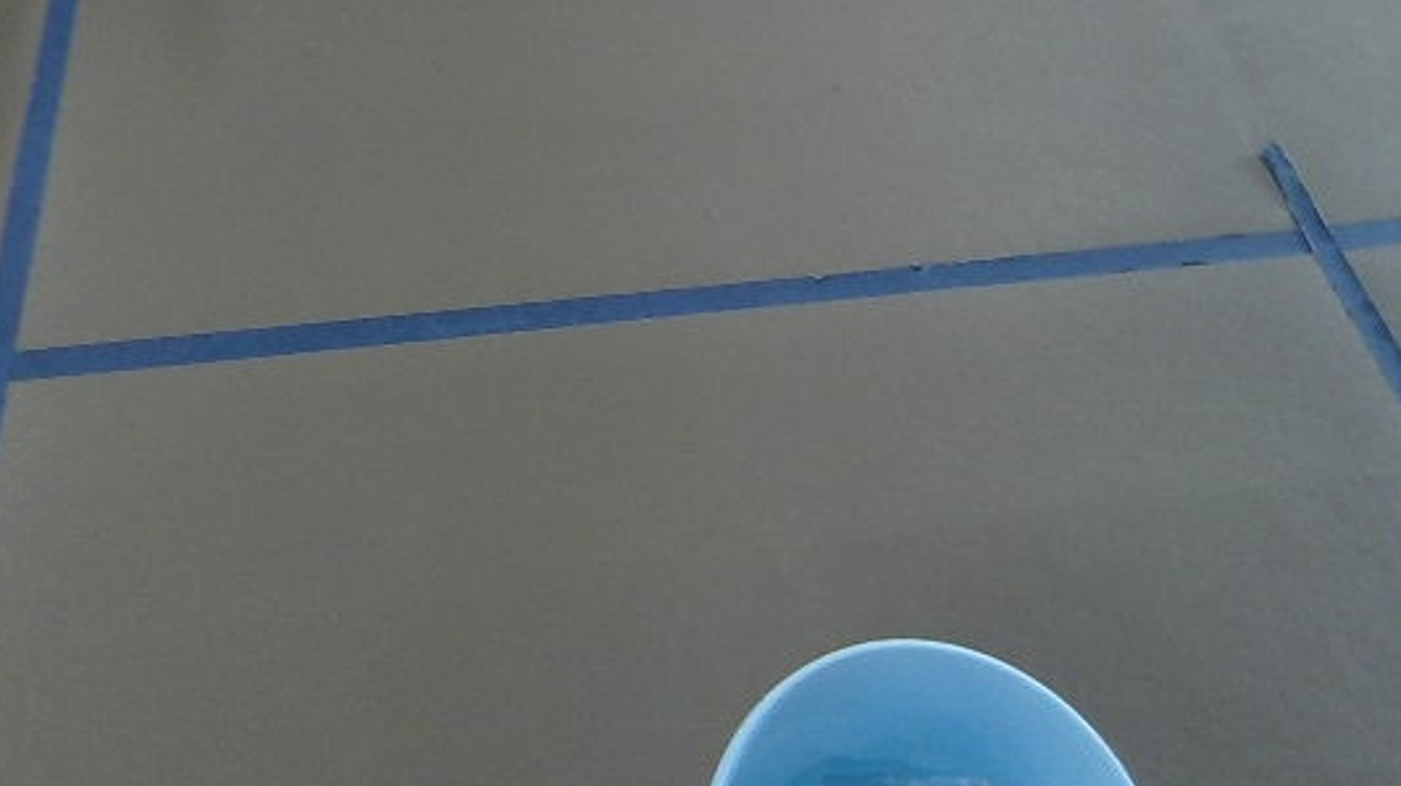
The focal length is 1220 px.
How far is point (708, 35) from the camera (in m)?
0.433
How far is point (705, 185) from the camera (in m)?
0.391
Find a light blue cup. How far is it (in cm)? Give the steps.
Pixel: (895, 703)
Edges: (721, 759), (1118, 759)
Size in the image = 1118 - 721 = 397 px
Real size ≈ 6.8 cm
Distance = focal length × real size / size in the image = 1220 × 6.8 / 397 = 20.9 cm
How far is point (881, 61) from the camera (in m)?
0.431
